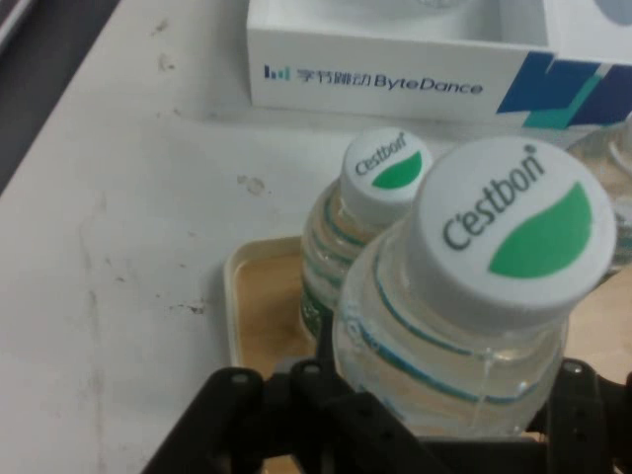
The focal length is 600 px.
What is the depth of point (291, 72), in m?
0.41
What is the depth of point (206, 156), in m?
0.43
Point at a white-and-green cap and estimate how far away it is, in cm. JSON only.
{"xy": [387, 160], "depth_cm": 20.6}
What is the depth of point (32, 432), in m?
0.34
